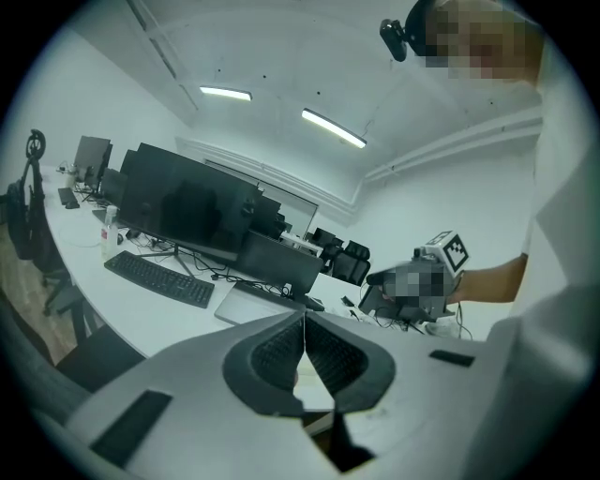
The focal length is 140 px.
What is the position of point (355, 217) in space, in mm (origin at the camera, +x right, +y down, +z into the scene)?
(1491, -619, 3705)

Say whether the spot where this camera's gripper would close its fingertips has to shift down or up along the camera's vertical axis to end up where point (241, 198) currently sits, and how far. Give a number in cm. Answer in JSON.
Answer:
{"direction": "up", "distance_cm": 23.1}

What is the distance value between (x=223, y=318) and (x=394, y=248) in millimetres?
2381

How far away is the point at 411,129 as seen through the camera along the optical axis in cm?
167.7

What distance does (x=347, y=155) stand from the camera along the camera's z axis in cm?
322.2

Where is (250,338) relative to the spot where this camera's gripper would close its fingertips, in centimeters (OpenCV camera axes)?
(-3.4, -0.2, -4.7)

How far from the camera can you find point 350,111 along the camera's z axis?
195.7 cm

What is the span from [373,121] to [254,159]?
8.363 ft

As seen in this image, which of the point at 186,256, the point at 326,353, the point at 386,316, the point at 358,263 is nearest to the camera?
the point at 326,353

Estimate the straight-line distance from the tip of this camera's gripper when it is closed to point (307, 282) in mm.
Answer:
712

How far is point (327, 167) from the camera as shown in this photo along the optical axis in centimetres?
327.8

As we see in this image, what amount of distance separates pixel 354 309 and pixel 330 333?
0.972 meters

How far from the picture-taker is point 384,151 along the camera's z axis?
2472mm

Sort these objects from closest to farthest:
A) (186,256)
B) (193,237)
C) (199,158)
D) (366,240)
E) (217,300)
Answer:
(217,300)
(193,237)
(186,256)
(366,240)
(199,158)

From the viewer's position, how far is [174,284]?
409mm

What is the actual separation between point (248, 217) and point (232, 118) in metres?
4.234

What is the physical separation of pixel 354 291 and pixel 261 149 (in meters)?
3.626

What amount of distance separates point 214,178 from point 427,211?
243.9 centimetres

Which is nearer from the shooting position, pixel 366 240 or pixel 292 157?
pixel 366 240

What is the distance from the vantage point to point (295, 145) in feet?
10.311

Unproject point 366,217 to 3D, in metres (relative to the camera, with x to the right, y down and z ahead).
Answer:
(1.555, -0.520, 3.204)

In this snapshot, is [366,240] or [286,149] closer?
[366,240]

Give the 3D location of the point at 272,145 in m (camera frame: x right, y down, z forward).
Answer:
(-0.718, -2.336, 3.107)

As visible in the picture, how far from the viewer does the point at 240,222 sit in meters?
0.591

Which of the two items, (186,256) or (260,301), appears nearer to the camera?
(260,301)

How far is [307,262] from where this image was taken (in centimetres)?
77.2

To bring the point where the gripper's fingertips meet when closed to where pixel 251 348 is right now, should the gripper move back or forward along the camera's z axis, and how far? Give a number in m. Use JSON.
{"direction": "back", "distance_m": 0.055}
